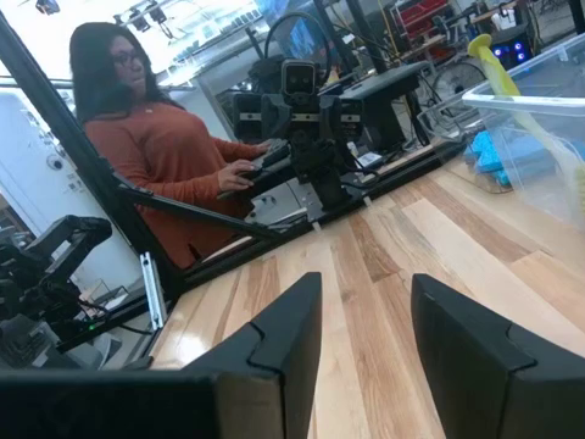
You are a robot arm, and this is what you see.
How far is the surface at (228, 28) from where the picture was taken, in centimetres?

418.0 centimetres, roughly.

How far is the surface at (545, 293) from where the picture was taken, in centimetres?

32.4 centimetres, roughly.

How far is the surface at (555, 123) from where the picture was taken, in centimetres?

30.2 centimetres, roughly.

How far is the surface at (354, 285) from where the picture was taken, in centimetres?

47.5 centimetres, roughly.

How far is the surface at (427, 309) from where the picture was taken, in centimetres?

8.9 centimetres, roughly.

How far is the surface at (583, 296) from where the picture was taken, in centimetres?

30.2 centimetres, roughly.

